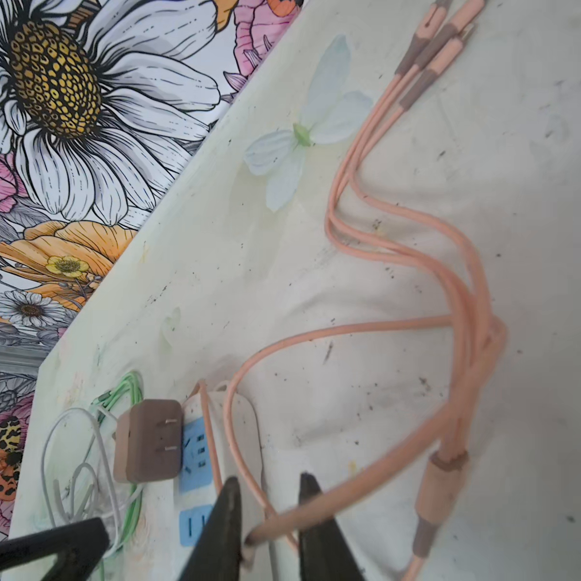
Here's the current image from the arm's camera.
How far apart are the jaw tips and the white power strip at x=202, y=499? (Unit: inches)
About 3.6 inches
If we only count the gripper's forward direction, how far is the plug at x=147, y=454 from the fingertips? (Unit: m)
About 0.065 metres
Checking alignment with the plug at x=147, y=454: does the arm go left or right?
Left
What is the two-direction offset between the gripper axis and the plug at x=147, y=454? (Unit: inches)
2.6 inches left, then 2.4 inches down
